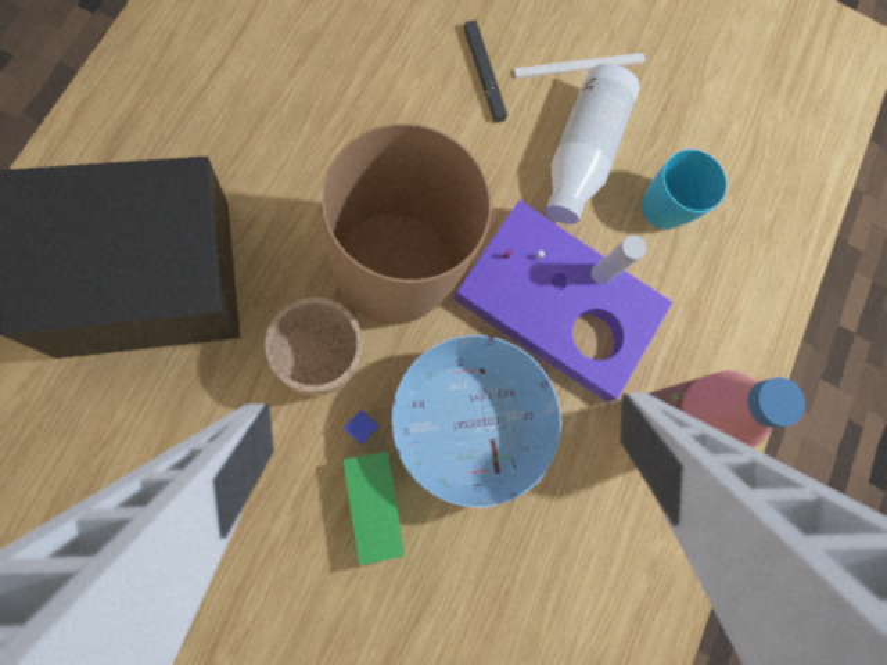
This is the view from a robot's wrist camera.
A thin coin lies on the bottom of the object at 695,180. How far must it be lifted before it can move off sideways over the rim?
6 cm.
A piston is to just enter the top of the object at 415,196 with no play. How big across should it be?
11 cm.
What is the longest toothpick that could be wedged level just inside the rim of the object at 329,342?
6 cm.
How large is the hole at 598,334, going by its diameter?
4 cm.
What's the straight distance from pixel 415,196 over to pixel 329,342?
14 cm.
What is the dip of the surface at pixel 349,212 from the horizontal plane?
86 deg.
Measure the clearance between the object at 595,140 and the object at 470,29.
5 cm.
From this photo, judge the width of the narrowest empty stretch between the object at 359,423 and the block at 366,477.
1 cm.
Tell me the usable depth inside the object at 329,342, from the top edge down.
5 cm.
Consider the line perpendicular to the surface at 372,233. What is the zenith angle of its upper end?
0 deg.
